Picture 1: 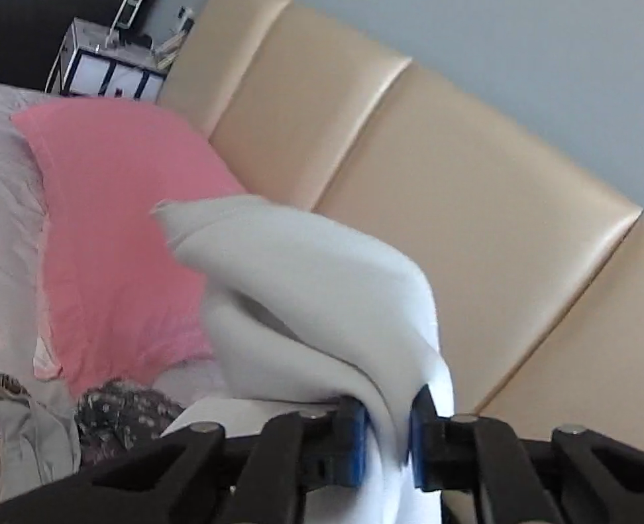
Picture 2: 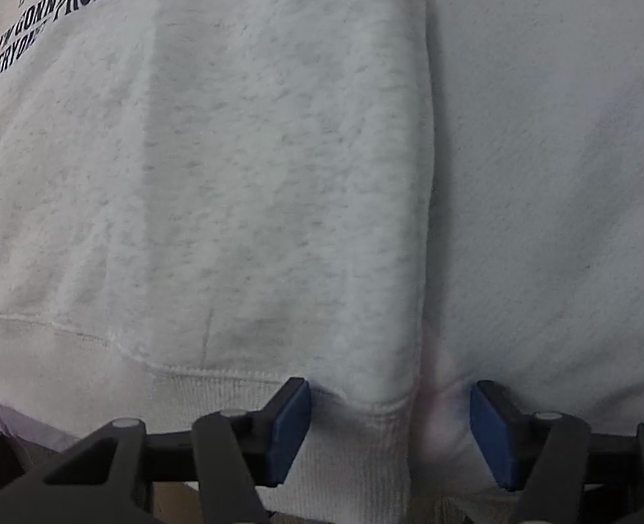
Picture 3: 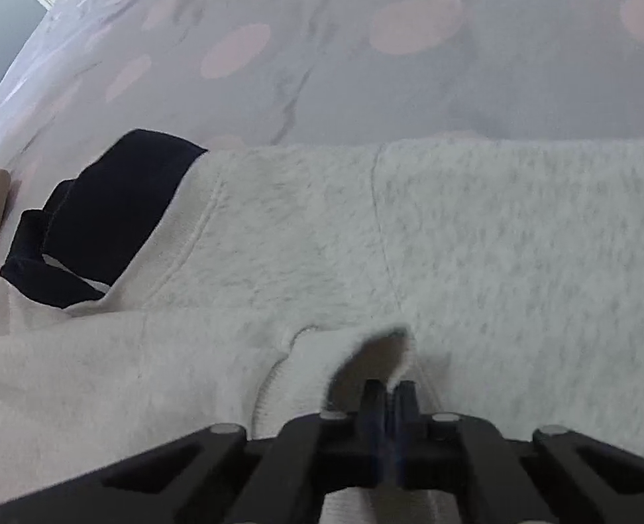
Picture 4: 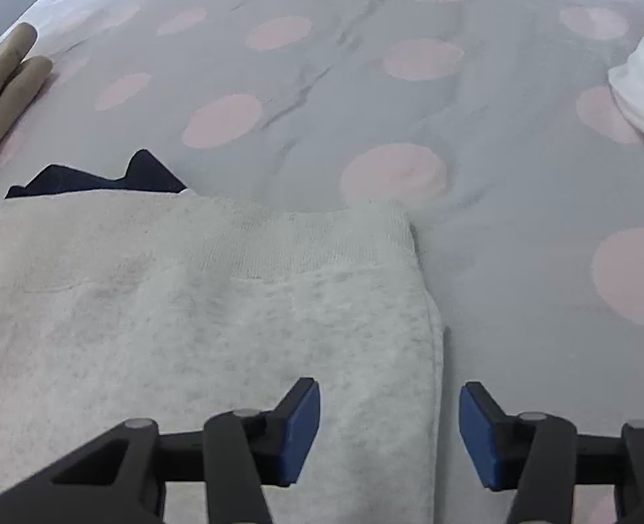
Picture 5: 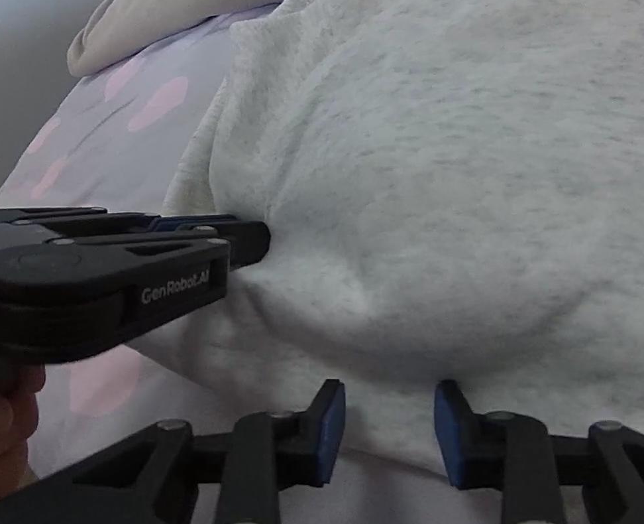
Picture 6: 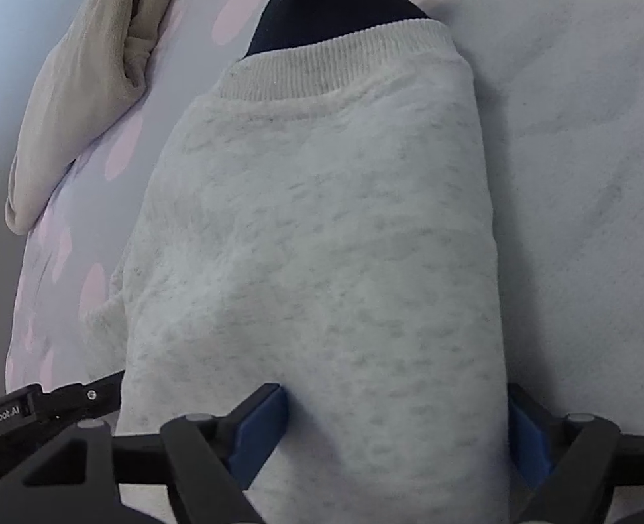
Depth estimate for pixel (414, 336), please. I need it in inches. about 4.6 in
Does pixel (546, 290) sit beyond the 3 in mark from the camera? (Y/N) Y
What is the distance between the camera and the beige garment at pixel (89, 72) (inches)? about 18.7 in
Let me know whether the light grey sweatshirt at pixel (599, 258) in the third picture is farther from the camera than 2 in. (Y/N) Y
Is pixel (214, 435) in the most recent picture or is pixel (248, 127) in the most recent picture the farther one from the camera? pixel (248, 127) in the most recent picture
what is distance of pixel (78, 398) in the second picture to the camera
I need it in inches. about 7.8 in
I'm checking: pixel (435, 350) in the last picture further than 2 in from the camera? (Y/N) Y
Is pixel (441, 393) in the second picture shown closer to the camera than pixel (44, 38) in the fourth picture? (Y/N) Y
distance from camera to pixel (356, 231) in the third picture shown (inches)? about 9.1 in
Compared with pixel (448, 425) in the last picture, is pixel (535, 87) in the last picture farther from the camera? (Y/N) Y
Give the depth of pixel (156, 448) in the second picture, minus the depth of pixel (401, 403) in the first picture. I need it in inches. -1.3 in
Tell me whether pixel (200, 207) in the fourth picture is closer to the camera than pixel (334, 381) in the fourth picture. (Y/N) N
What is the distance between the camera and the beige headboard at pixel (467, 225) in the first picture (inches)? about 26.8 in
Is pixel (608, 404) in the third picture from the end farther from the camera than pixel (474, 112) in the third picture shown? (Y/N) N
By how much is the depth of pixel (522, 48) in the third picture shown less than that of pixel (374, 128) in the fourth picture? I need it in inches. 4.0 in
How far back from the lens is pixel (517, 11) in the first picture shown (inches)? about 29.5 in
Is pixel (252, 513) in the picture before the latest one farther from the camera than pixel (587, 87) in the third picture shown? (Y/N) N
